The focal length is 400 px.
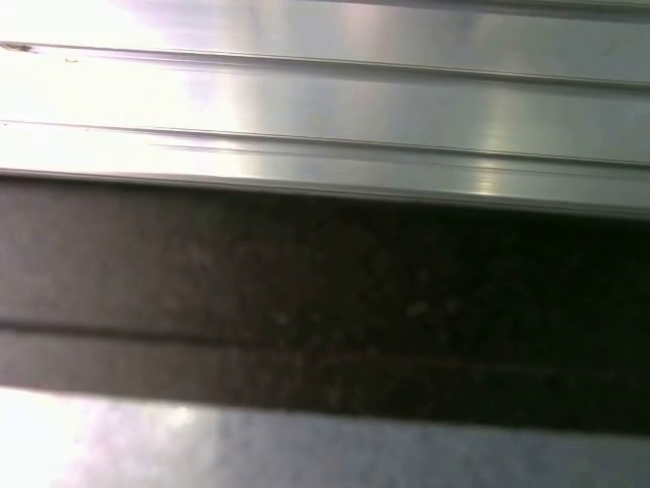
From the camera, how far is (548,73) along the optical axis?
0.198m

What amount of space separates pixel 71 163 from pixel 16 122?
3.3 cm

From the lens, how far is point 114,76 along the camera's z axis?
0.203 meters

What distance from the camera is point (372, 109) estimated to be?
0.664 ft

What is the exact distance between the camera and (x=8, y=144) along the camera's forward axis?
0.205m

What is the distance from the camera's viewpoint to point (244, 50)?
201 millimetres

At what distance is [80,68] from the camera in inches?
7.96

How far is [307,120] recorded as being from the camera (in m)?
0.204

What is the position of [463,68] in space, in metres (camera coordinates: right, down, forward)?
(0.069, -0.090, 0.199)

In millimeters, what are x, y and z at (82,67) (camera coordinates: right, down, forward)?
(-123, -93, 202)

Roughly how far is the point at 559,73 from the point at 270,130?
147 mm

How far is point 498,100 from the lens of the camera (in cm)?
20.0

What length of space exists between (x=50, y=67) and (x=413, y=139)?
0.189 meters

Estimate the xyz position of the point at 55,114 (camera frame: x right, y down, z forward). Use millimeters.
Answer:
(-138, -69, 203)

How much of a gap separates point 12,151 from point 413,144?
20.7cm

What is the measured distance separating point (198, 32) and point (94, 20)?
53 millimetres

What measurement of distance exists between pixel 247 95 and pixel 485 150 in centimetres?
12.4

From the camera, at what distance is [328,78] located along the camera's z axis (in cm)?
20.2
